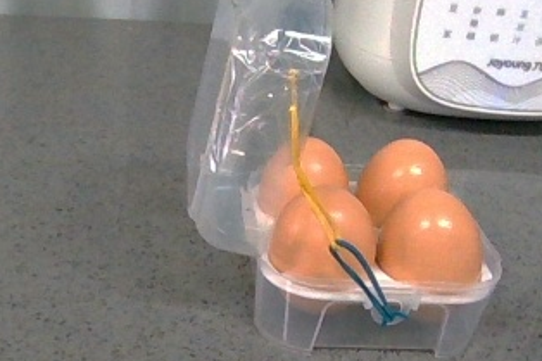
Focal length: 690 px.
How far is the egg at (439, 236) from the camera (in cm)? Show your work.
Actual size ≈ 3.9 cm
Edges: (378, 236), (480, 236)
Size in pixels = 480 - 378 = 102 px
Depth = focal length × actual size / size in pixels = 690 × 3.9 / 102 = 26.4 cm
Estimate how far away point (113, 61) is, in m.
0.605
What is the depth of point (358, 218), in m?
0.267
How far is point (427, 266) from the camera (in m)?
0.266
